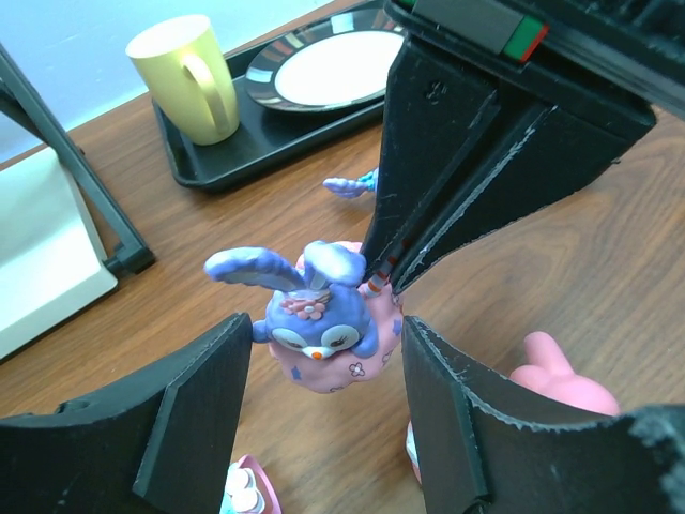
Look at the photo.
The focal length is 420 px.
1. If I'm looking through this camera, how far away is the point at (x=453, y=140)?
0.096 m
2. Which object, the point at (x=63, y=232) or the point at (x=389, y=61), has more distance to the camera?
the point at (x=389, y=61)
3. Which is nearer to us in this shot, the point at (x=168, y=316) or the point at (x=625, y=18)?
the point at (x=625, y=18)
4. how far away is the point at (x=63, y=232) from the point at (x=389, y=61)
0.359 m
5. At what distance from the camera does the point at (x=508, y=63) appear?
0.081 m
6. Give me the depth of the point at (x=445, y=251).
0.123 m
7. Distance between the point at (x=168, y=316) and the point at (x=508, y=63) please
0.288 m
